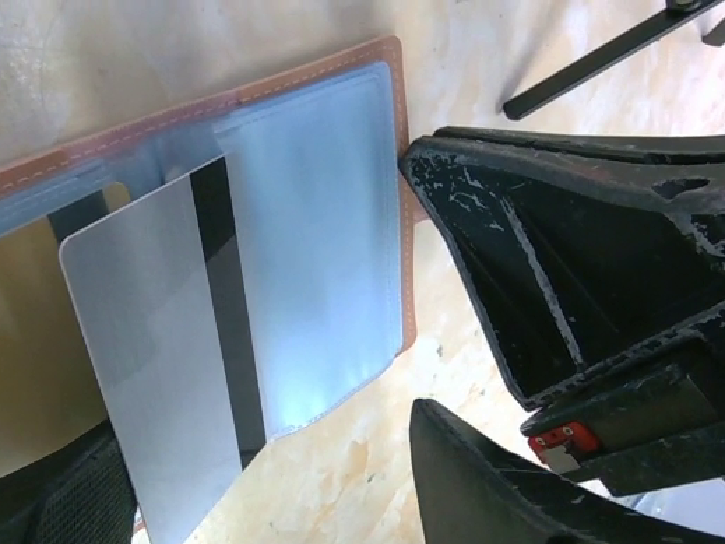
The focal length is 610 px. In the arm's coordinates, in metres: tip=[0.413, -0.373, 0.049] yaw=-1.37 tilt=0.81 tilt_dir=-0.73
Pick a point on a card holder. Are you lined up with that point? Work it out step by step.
Card holder: at (324, 237)
Where the gripper would land if it went straight down: (228, 382)
Error right in the image ≈ 0.034 m
Error up in the image ≈ 0.035 m
Image right, in the arm's axes = (cos(yaw), sin(yaw)) = (cos(-1.37), sin(-1.37)) = (0.199, -0.980)
Image up, in the arm's axes = (-sin(yaw), cos(yaw)) = (0.980, 0.199)
Move = error right × image right + error up × image up = 0.034 × (0.199, -0.980) + 0.035 × (0.980, 0.199) = (0.041, -0.026) m
Goal = tip + move = (0.413, -0.373) + (0.041, -0.026) = (0.454, -0.399) m
Distance to move = √(0.041² + (-0.026)²) = 0.049 m
Lined up (within 0.02 m)? 0.049 ≥ 0.02, so no
